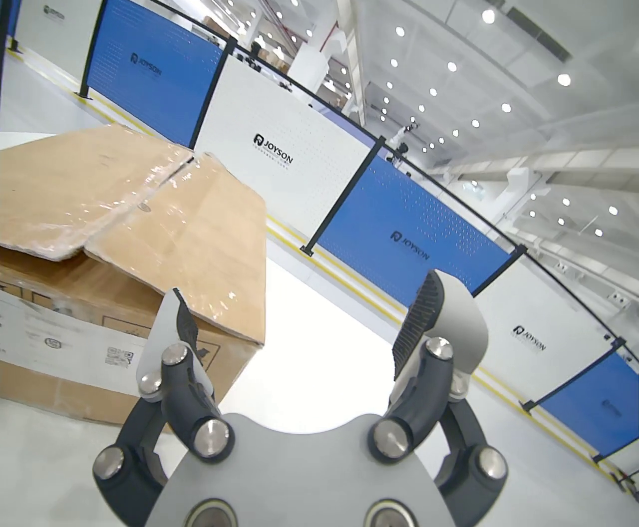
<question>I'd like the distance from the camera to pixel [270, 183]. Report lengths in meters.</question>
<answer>2.250 m</answer>
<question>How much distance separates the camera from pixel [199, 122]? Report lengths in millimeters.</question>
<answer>2137 mm</answer>
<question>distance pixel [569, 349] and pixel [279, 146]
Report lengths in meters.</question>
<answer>3.169 m</answer>
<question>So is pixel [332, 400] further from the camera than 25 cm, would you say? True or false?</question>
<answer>true</answer>
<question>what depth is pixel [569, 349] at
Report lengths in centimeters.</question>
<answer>205.4 cm</answer>
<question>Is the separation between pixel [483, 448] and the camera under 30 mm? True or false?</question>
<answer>false</answer>
